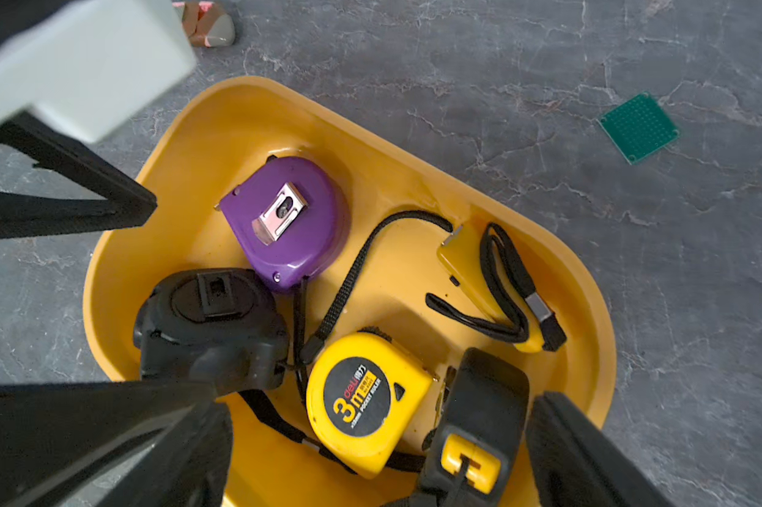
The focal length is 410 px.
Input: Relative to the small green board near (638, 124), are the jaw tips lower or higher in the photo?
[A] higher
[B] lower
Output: B
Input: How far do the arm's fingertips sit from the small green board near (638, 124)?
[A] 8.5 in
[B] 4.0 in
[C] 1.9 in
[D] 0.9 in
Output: A
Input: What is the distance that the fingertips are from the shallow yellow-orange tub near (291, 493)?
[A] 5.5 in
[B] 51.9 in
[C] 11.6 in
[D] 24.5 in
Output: A
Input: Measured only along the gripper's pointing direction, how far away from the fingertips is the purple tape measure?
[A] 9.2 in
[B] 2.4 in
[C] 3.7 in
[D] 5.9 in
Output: D
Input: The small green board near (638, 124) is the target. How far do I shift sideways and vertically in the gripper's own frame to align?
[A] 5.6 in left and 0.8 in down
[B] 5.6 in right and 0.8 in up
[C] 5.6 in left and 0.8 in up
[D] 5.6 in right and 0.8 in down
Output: B
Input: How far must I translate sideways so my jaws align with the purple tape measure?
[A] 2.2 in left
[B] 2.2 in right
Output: A
